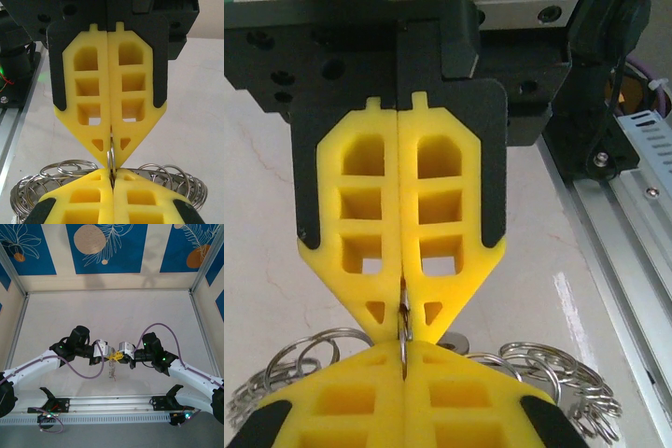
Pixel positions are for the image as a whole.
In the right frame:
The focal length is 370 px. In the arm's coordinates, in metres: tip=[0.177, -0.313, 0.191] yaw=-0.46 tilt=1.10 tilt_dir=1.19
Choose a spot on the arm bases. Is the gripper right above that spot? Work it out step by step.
Arm bases: at (652, 252)
Spot straight below the gripper: (449, 440)
Gap right in the image ≈ 0.167 m
Gap up in the image ≈ 0.122 m
Image right, in the arm's axes = (cos(yaw), sin(yaw)) = (cos(-0.46), sin(-0.46)) = (0.896, -0.444)
Image up, in the arm's axes = (-sin(yaw), cos(yaw)) = (0.444, 0.896)
Move = gap right × image right + gap up × image up = 0.167 × (0.896, -0.444) + 0.122 × (0.444, 0.896) = (0.204, 0.035) m
New position = tip + move = (0.177, -0.313) + (0.204, 0.035) = (0.381, -0.278) m
Distance to move = √(0.204² + 0.035²) = 0.207 m
Lined up (within 0.02 m)? 0.207 ≥ 0.02, so no
